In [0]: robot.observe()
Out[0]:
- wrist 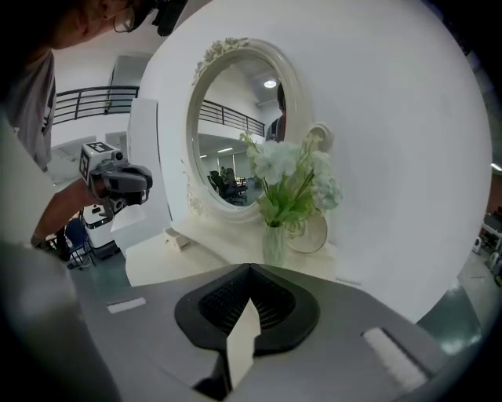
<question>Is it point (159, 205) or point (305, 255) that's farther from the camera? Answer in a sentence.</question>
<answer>Point (159, 205) is farther.</answer>
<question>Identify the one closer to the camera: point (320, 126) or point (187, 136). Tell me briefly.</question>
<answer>Point (320, 126), it seems.</answer>
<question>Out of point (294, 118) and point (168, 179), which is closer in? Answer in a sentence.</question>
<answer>That would be point (294, 118).</answer>
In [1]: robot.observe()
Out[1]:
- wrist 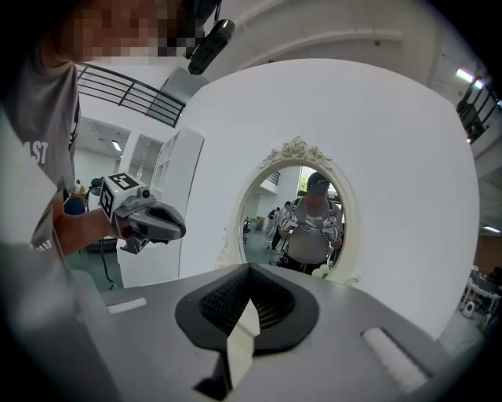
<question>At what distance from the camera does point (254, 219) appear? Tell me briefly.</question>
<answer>Close to 54.6cm.</answer>
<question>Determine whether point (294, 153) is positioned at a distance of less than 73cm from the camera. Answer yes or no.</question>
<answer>Yes.</answer>
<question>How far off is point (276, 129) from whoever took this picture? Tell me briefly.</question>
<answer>Roughly 54.1cm from the viewpoint.</answer>
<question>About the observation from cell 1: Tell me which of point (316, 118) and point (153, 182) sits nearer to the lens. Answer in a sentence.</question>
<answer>Point (316, 118) is closer to the camera.</answer>
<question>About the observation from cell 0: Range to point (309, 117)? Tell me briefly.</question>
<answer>20.8cm, roughly.</answer>
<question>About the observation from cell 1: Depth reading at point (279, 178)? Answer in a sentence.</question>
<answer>That's 49.2cm.</answer>
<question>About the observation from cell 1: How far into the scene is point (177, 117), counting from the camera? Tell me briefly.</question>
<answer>Estimated at 250.8cm.</answer>
